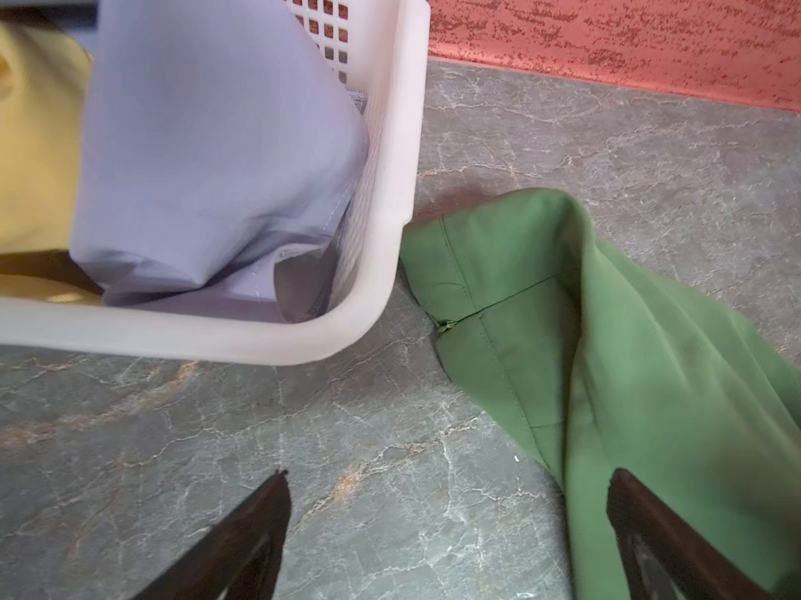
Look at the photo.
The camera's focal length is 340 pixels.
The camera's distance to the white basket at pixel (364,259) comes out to 14cm.
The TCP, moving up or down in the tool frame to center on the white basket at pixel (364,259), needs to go 4cm up.
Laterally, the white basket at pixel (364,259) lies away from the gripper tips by 3cm left.
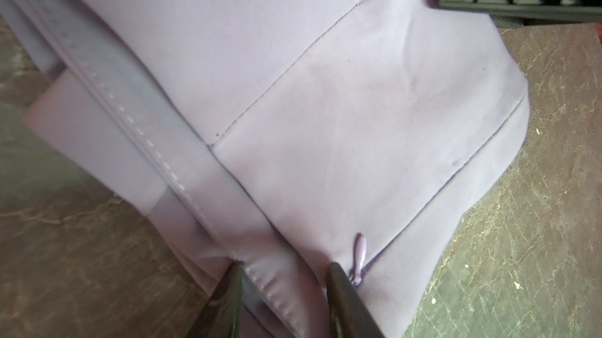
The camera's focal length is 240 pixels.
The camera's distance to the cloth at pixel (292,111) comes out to 10cm.
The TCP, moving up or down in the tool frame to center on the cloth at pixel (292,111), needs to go 5cm up.
